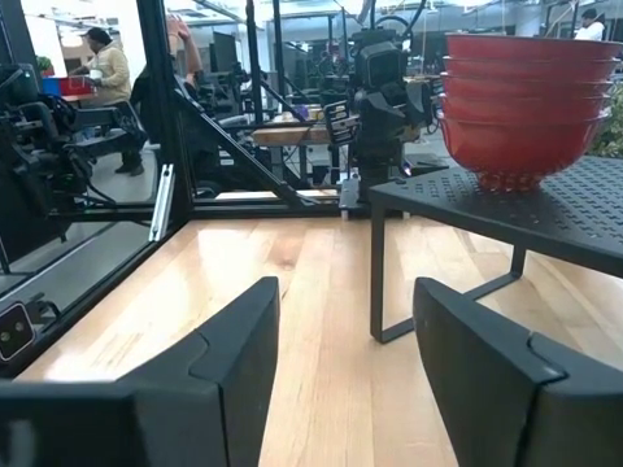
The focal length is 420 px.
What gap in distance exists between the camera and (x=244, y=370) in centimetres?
7.2

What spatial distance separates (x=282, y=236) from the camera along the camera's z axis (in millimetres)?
620

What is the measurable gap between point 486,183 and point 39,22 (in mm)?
3362

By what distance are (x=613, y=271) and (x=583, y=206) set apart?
8.4 centimetres

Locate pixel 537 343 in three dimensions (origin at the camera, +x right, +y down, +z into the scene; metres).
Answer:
(0.038, 0.018, 0.071)

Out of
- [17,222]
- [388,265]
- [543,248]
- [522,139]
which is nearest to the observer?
[543,248]

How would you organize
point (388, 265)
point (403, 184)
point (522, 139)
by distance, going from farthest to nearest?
point (388, 265)
point (403, 184)
point (522, 139)

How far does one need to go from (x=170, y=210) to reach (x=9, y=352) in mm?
406

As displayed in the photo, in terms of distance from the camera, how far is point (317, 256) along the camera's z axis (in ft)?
1.806

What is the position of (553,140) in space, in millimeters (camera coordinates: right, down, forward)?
(169, -65, 299)

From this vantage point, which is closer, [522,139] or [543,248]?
[543,248]

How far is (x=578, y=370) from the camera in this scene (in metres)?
0.062

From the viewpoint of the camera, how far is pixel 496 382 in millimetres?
69

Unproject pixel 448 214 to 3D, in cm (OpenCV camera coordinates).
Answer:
(9.9, -1.4, 31.0)

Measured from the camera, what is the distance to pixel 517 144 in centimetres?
30.5

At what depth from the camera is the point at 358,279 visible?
1.589ft

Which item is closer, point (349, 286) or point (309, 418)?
point (309, 418)

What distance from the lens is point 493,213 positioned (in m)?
0.293

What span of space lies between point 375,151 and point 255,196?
26.1cm

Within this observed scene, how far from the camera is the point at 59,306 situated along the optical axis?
48.2cm

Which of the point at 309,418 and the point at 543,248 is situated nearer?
the point at 543,248

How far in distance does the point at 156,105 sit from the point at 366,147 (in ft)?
1.220
